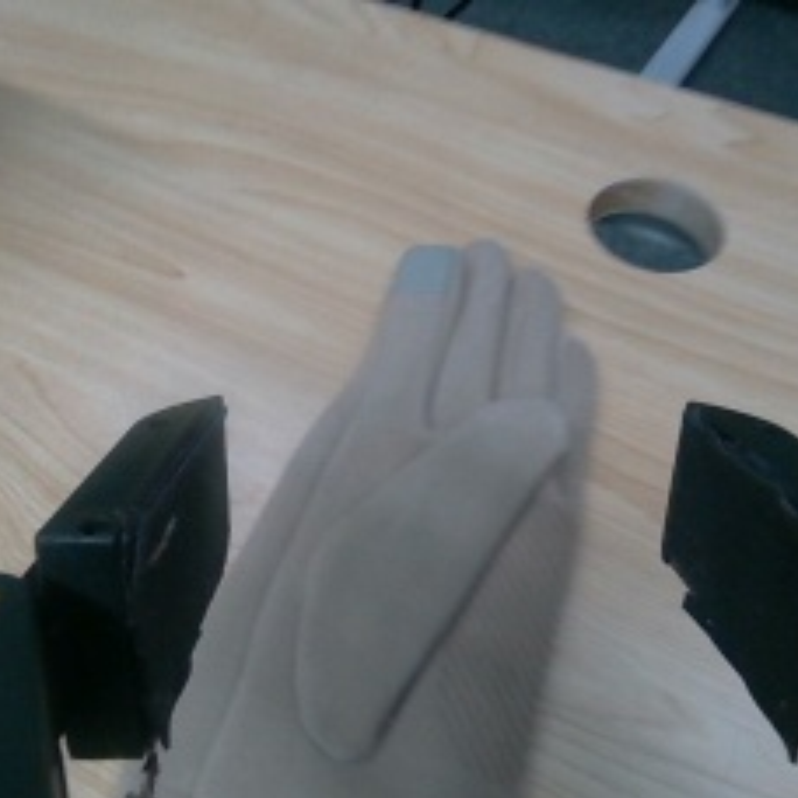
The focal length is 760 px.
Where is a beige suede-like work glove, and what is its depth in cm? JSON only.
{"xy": [355, 712], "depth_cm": 18.1}
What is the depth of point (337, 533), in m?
0.212
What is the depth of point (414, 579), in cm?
19.3
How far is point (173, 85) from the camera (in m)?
0.332
